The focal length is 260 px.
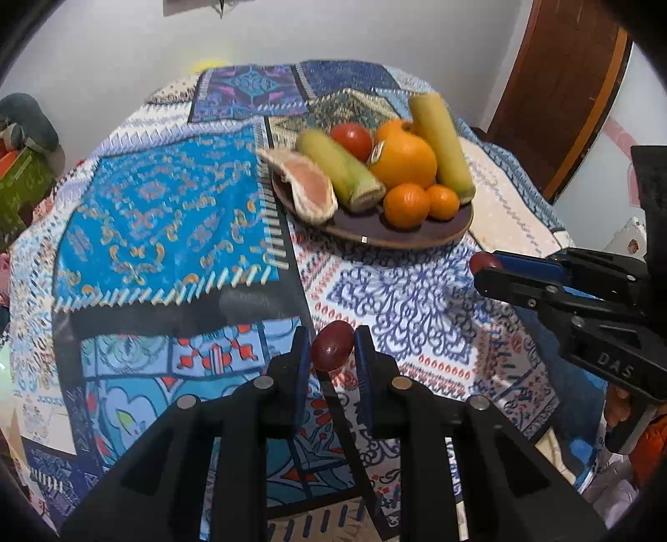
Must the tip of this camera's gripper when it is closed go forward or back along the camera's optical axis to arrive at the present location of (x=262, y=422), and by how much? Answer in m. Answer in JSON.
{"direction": "back", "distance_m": 0.066}

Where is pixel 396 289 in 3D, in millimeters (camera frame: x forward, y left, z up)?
(179, -45, -14)

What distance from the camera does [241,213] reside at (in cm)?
19.4

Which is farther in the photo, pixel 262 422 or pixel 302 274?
pixel 302 274

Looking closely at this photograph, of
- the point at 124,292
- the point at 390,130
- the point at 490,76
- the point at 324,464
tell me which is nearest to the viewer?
the point at 324,464

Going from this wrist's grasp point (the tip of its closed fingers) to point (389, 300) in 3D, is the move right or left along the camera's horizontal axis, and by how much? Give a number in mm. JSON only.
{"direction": "right", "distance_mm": 39}

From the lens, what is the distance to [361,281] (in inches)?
7.05

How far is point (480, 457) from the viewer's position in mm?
45

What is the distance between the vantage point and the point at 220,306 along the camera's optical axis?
0.155 metres

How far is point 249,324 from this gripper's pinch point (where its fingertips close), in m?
0.057

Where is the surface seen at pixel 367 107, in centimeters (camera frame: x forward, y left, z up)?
(37.5, -5.7, 27.7)

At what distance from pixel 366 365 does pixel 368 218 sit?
141 mm

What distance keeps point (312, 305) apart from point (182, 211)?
0.469ft

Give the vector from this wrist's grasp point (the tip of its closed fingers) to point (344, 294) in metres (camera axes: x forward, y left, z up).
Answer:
(0.041, -0.007, 0.017)

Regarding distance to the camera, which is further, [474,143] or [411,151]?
[474,143]

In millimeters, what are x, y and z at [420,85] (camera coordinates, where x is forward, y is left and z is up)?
(452, -196, 419)

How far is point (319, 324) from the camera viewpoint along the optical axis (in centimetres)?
16.0

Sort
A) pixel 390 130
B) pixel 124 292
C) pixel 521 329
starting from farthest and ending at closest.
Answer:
pixel 390 130
pixel 521 329
pixel 124 292

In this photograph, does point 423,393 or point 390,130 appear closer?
point 423,393

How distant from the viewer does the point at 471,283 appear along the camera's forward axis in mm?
186

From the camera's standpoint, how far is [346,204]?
0.663 ft

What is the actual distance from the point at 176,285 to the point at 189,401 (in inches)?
4.88

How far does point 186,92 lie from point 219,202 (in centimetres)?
31.2

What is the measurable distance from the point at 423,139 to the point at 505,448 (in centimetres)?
24.0

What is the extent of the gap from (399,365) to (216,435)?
0.116 meters

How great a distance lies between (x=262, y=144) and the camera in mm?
271

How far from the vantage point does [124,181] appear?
0.192 meters
